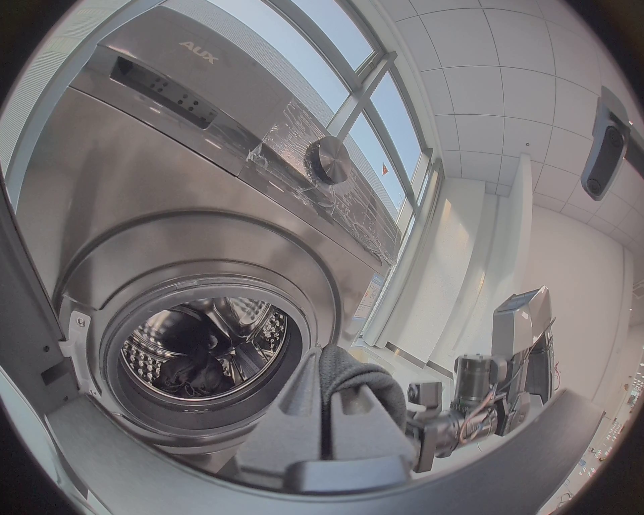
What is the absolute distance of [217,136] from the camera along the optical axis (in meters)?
0.118

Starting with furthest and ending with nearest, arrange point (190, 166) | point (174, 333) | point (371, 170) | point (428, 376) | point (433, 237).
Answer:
1. point (433, 237)
2. point (428, 376)
3. point (371, 170)
4. point (174, 333)
5. point (190, 166)

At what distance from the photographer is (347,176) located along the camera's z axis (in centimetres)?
21.1

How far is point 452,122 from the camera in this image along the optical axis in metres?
1.487

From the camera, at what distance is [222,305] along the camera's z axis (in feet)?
1.478

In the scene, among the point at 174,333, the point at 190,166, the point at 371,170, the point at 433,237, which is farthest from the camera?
the point at 433,237

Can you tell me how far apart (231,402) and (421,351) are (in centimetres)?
237.3

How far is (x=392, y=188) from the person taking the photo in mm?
1792

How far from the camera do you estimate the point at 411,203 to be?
2070 millimetres

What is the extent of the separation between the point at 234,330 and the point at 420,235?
2292 millimetres

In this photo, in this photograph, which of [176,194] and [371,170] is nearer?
[176,194]

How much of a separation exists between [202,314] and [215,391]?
212mm

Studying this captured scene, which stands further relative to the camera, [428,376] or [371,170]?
[428,376]

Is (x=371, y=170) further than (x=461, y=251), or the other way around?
(x=461, y=251)

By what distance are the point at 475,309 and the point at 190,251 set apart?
2.833 meters

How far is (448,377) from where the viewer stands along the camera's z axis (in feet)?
5.596

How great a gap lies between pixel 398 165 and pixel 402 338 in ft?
7.014

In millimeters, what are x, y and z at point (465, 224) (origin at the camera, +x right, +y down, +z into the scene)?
(2063, -473, 2038)

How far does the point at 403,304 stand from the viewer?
7.151 feet

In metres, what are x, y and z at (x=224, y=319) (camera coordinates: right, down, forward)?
(-0.297, 0.191, 0.472)

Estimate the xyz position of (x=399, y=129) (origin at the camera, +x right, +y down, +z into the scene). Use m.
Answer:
(0.869, -1.432, 1.581)

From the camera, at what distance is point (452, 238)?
2.093 metres

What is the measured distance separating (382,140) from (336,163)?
1645mm
